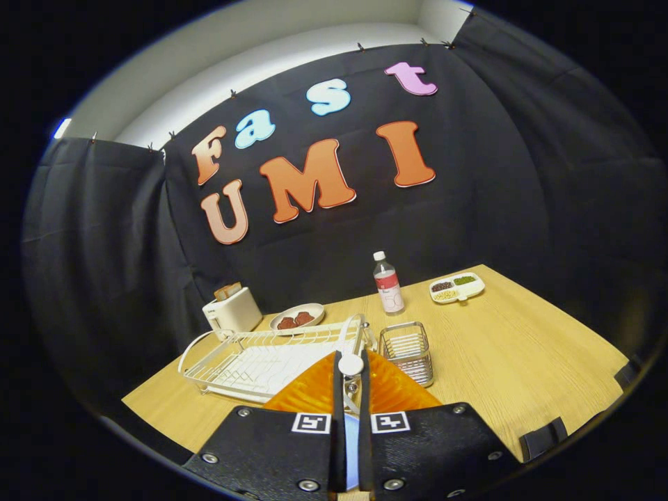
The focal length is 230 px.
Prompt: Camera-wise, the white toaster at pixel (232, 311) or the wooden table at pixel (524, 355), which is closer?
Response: the wooden table

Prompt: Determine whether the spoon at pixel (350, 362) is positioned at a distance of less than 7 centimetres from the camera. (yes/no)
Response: no

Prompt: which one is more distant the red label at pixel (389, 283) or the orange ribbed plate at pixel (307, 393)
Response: the red label

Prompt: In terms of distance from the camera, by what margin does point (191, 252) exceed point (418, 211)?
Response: 30.5 centimetres

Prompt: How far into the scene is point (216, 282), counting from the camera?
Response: 105.2 centimetres

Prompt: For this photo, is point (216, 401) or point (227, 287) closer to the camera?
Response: point (216, 401)

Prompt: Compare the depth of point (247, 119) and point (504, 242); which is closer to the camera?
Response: point (504, 242)

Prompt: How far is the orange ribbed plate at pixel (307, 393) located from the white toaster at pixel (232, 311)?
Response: 67.6 centimetres

